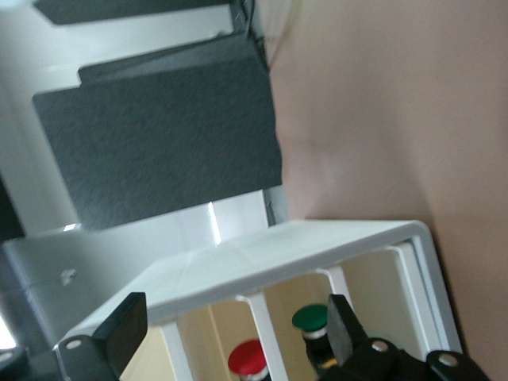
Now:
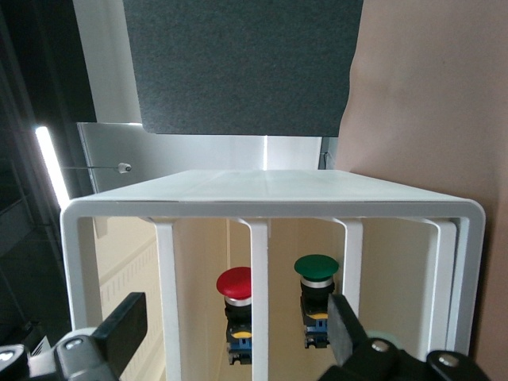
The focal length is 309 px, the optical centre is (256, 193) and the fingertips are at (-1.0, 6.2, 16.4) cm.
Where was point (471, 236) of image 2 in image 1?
[425, 248]
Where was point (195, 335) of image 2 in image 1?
out of view
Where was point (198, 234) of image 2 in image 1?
[193, 323]
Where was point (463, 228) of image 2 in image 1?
[417, 244]
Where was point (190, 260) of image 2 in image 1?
[197, 352]
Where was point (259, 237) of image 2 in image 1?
[259, 308]
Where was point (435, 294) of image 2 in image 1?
[416, 304]
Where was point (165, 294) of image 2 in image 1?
out of view
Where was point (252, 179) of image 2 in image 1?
[226, 254]
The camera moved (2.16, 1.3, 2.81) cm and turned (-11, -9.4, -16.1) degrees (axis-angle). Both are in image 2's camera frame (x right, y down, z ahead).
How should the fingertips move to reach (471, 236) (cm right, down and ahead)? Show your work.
Match in image 1: (425, 248)
Lens distortion: small, but there's too little parallax to triangulate reliably
Estimated depth ≈ 20.7 cm
Right of the camera ≈ 14.6 cm
Down from the camera ≈ 2.9 cm
From the fingertips = (right, down, depth) − fingertips = (14.6, 2.9, 20.7) − (-1.0, 6.2, 16.4) = (15.6, -3.3, 4.3) cm
If I closed now, would that point be between the fingertips? no
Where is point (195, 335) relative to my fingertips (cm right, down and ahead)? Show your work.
Match in image 1: out of view, so can't triangulate
Estimated depth ≈ 27.3 cm
Right of the camera = (x − centre x) × depth ÷ focal length = (195 − 256) × 27.3 ÷ 309 = -5.4 cm
Down from the camera = (y − centre y) × depth ÷ focal length = (335 − 193) × 27.3 ÷ 309 = 12.5 cm
From the fingertips = (right, down, depth) − fingertips = (-5.4, 12.5, 27.3) − (-1.0, 6.2, 16.4) = (-4.4, 6.3, 10.9) cm
If I closed now, would that point be between the fingertips? no
